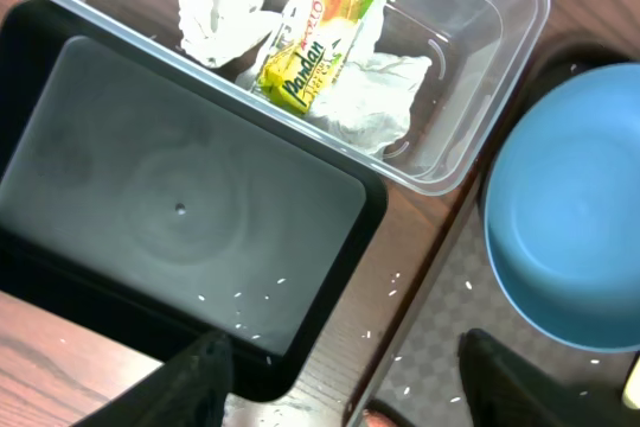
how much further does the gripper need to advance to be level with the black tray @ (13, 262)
0.167 meters
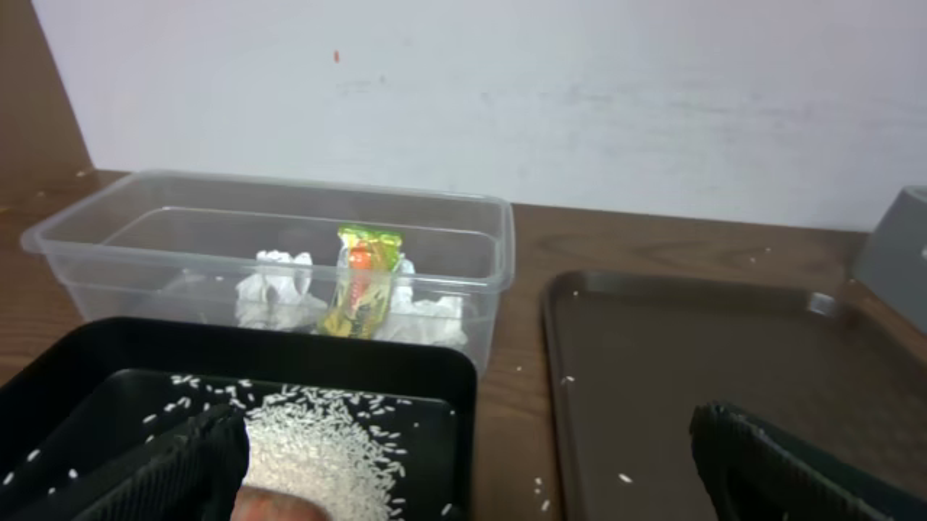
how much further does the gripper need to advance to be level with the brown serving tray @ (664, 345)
0.255 meters
